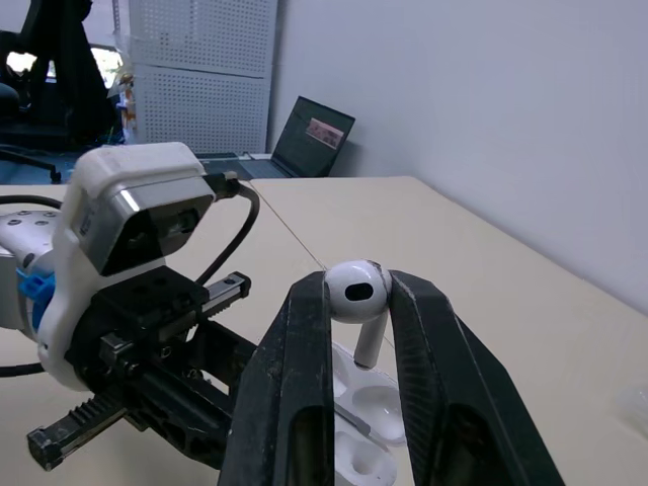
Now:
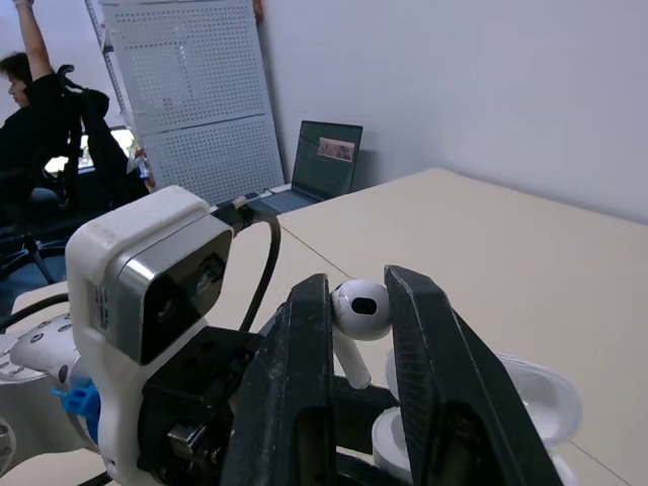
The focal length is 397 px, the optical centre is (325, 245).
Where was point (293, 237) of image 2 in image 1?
[265, 203]
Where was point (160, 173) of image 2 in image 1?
[143, 107]
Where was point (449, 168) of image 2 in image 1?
[423, 180]
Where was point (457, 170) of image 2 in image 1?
[430, 184]
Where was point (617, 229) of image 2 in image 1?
[550, 272]
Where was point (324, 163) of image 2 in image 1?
[309, 143]
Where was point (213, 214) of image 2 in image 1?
moved
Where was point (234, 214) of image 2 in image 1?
moved
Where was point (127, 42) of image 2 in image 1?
out of view
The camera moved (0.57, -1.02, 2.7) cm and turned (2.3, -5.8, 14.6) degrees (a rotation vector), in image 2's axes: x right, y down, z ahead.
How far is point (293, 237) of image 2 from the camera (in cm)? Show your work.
Match in image 1: (265, 203)
Lens distortion: small
With the camera's turn undone = (265, 203) rotated by (-2.3, 5.8, -14.6) degrees = (299, 230)
Parallax in y = 230 - 237 = -7 px, too small to triangulate
Estimated depth ≈ 62.1 cm
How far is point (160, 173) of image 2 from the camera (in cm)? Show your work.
Match in image 1: (143, 107)
Lens distortion: small
With the camera's turn undone = (143, 107) rotated by (-2.3, 5.8, -14.6) degrees = (166, 172)
Parallax in x = 166 - 160 = 6 px, too small to triangulate
Estimated depth ≈ 140.6 cm
